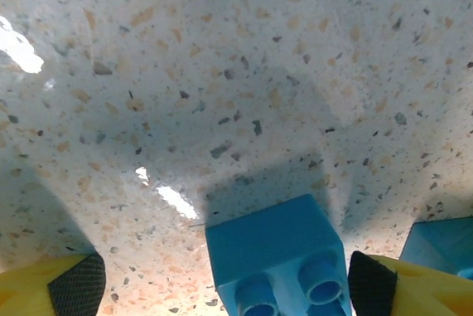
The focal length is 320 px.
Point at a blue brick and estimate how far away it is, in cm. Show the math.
Pixel: (278, 261)
Endpoints: (218, 292), (345, 269)
Size in the image = sqrt((345 - 218)**2 + (292 - 269)**2) = 129 px
Physical size ~ 3.2 cm
Depth = focal length * physical size / size in the image = 320 * 3.2 / 129 = 7.9 cm
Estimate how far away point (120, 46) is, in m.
0.063
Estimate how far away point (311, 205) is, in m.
0.087
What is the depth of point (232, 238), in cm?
8.6
